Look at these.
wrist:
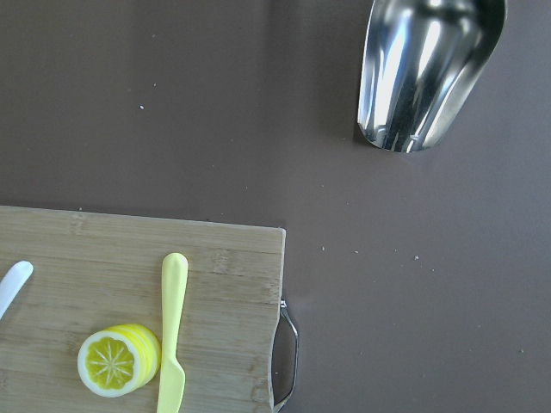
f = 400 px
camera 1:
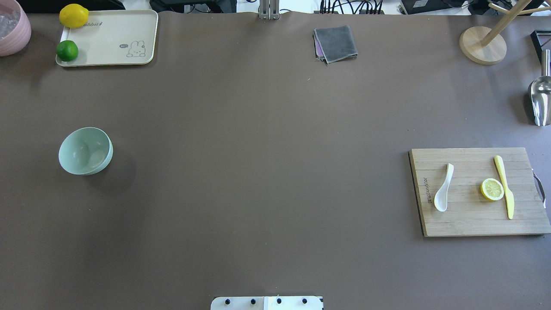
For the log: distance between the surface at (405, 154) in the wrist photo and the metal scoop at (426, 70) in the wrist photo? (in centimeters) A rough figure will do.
7 cm

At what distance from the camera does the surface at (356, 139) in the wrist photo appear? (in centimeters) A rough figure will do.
34 cm

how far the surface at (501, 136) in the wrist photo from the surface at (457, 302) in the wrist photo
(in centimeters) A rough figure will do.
14 cm

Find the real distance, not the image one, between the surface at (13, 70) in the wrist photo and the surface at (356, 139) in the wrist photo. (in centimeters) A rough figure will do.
32 cm

